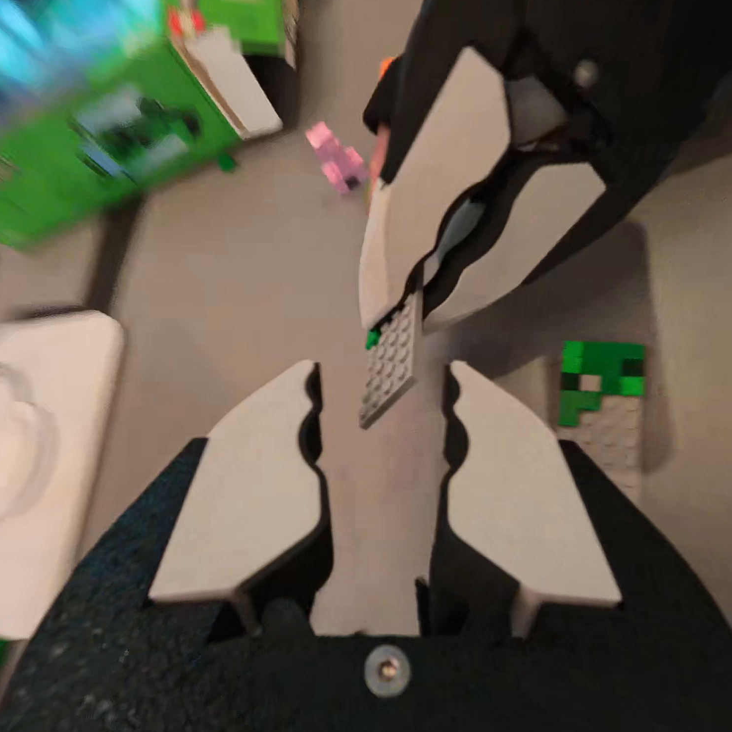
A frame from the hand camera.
Depth-wise, of the green set box near [77, 134] and the pink lego pig near [337, 160], the nearer is the pink lego pig.
From the lens, the white tray near [5, 473] is about 296 mm away.
The camera sees the spot at pixel [663, 530] at a depth of 149 mm.
